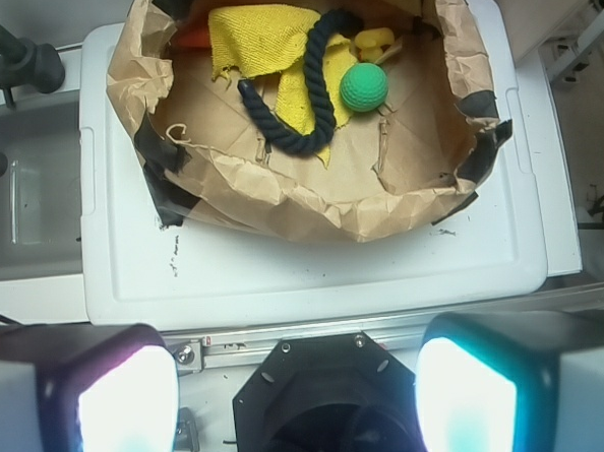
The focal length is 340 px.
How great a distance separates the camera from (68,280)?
311 mm

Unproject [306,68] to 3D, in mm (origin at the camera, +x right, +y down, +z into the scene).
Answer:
(4, -134, 283)

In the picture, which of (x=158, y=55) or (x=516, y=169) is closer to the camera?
(x=158, y=55)

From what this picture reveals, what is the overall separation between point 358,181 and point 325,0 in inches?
6.52

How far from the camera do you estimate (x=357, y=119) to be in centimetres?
31.3

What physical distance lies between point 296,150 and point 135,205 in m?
0.16

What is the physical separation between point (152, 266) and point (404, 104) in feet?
0.91

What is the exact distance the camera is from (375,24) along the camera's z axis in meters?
0.31

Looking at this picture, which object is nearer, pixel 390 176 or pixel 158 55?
pixel 158 55

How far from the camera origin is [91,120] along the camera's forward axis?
30.7 cm

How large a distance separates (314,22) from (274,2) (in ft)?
0.13

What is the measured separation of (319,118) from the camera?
0.964 ft

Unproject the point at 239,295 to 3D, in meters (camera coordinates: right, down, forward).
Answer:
(-0.056, 0.062, 0.300)

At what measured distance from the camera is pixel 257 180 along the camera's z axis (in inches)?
7.64

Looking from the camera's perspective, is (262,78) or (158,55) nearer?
(158,55)

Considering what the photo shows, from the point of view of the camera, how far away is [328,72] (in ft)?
1.00

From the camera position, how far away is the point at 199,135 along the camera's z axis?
0.997ft
